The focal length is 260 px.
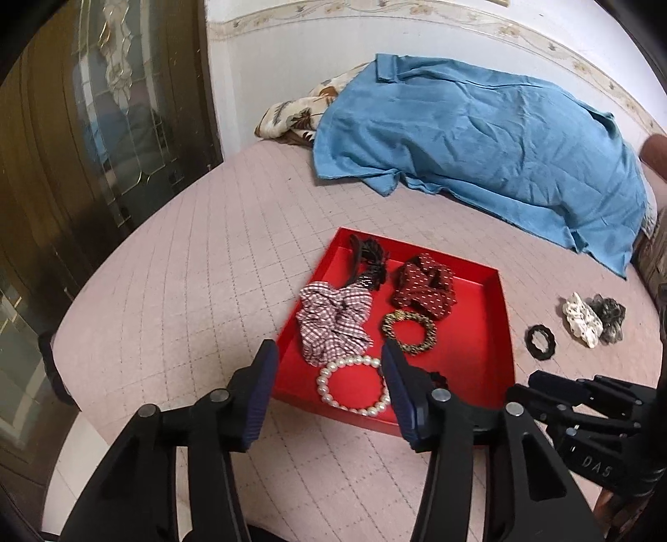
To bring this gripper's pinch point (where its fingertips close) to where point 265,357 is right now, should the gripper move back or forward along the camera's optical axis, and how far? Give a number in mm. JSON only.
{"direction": "back", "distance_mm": 24}

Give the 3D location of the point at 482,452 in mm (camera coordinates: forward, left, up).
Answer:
(174, -146, -166)

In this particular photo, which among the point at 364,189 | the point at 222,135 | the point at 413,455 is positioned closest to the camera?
the point at 413,455

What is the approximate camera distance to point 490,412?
0.209ft

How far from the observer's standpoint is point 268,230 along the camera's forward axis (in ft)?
1.325

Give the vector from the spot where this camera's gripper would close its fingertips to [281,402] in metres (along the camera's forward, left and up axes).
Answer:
(0.080, 0.045, -0.076)

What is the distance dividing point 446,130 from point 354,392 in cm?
55.7

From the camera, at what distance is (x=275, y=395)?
0.668ft

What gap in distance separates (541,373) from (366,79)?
0.810m

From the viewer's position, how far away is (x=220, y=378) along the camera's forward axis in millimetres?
225

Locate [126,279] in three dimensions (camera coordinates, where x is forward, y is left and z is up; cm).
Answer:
(32.7, 34.1, 0.0)

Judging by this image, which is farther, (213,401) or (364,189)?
(364,189)

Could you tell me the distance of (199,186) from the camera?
0.552m

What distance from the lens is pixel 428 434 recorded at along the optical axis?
61 mm

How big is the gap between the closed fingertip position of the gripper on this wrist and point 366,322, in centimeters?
14.9

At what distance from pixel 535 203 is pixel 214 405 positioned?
0.686 m

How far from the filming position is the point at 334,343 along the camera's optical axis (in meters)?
0.236

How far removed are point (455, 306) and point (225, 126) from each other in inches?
44.51

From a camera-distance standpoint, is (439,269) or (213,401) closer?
(213,401)

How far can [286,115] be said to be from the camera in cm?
63.8

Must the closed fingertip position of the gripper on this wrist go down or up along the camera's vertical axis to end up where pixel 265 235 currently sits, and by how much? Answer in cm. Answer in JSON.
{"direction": "up", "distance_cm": 10.6}

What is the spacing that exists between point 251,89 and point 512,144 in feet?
3.224

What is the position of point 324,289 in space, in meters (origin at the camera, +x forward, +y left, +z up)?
(0.252, 0.007, -0.010)

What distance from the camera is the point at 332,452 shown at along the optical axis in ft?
0.593

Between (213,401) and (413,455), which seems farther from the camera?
(413,455)

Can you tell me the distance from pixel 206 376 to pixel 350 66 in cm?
96.7

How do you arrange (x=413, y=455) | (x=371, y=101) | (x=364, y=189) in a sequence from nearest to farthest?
1. (x=413, y=455)
2. (x=364, y=189)
3. (x=371, y=101)
